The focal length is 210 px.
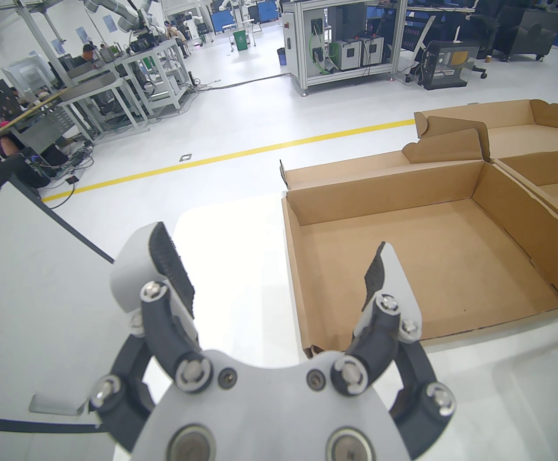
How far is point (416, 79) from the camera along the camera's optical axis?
2364mm

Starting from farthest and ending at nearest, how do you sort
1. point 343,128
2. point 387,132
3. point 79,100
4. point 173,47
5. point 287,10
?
point 173,47 > point 79,100 > point 287,10 > point 343,128 > point 387,132

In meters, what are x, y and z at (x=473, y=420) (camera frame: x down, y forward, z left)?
(0.176, 0.169, -0.190)

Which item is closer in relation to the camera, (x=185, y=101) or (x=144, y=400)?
(x=144, y=400)

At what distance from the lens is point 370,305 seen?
0.084m

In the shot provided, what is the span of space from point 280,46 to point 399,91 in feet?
11.422

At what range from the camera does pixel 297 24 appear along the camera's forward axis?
84.18 inches

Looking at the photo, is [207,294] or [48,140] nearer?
[207,294]

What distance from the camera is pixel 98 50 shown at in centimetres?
288.0

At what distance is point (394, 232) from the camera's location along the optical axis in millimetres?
317

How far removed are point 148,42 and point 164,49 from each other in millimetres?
218

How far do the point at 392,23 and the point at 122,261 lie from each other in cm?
360.2

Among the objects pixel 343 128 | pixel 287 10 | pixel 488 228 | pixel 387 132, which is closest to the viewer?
pixel 488 228

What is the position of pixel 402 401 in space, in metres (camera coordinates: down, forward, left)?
(0.056, 0.065, -0.044)

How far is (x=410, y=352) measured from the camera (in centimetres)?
7.3

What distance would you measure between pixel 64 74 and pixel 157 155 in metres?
2.285

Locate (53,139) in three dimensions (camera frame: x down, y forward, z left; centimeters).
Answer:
(-128.0, 262.0, 299.3)

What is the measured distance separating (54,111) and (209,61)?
3.673 metres

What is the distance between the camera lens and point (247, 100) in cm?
291.4

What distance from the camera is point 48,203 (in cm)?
210.2

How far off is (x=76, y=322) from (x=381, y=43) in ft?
11.590

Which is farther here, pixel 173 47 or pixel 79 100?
pixel 173 47

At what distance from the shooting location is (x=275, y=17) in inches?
203.47
